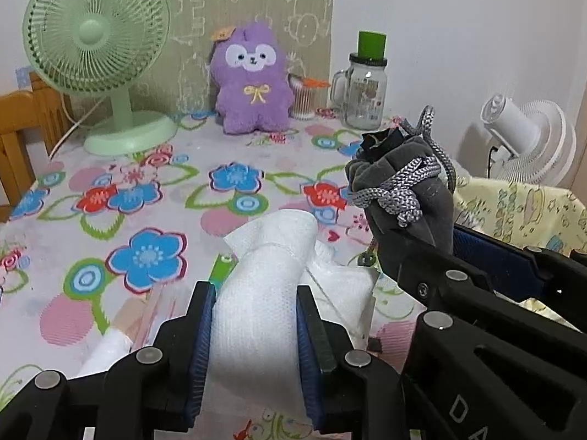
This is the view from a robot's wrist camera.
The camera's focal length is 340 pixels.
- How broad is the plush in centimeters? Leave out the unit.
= 12.9
